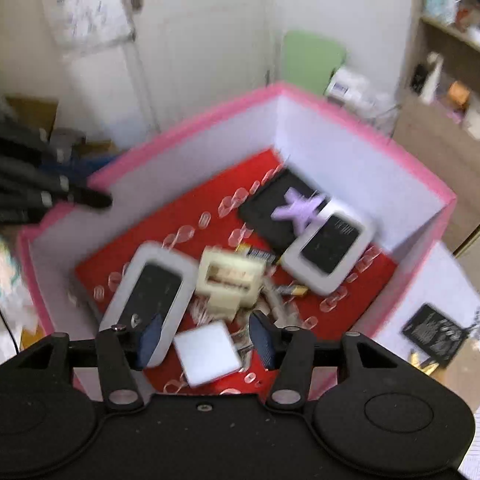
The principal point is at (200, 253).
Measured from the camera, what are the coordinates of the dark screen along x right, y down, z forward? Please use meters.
(-0.044, 0.036, 0.233)

